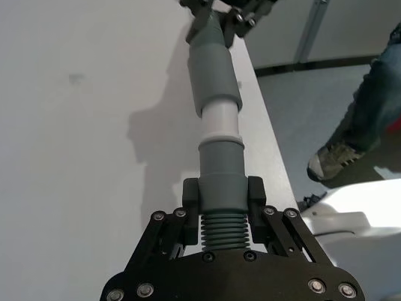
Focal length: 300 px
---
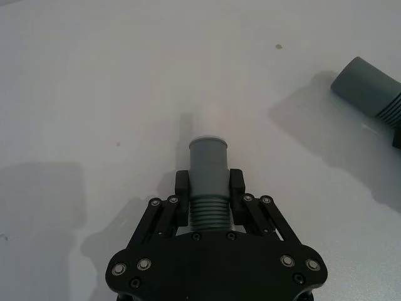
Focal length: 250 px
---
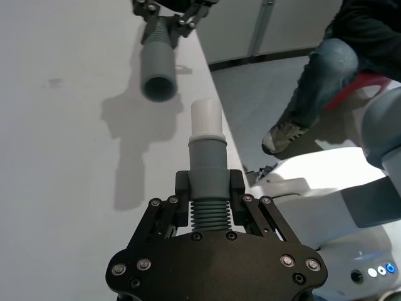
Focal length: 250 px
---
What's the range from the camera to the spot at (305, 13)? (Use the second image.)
approximately 24 cm
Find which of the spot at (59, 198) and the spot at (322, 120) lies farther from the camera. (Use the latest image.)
the spot at (322, 120)
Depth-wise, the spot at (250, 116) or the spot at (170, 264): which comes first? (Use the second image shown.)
the spot at (170, 264)
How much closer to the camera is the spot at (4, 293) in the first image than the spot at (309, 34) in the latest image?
108 cm
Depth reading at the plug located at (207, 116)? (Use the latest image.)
approximately 18 cm
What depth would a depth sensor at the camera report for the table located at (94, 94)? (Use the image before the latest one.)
approximately 20 cm
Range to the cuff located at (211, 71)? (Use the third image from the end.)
approximately 18 cm
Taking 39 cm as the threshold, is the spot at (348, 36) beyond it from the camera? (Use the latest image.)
yes
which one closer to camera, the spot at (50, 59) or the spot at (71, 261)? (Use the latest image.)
the spot at (71, 261)
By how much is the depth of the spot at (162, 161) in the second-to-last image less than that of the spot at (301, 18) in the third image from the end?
94 cm
